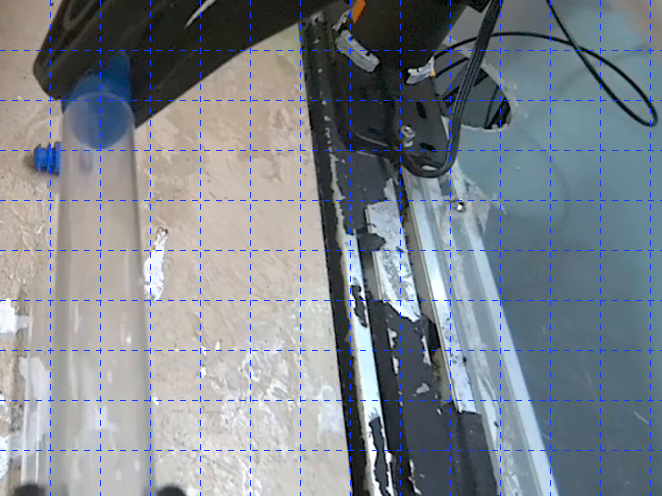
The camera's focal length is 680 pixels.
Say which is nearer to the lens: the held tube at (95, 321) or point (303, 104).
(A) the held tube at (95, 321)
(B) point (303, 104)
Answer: A
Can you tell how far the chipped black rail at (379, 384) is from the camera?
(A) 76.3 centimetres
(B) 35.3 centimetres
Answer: B
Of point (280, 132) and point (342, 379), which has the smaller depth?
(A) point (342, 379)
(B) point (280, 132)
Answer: A
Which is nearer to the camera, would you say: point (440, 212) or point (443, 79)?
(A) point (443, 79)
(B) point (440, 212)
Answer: B
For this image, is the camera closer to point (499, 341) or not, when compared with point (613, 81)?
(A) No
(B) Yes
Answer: B
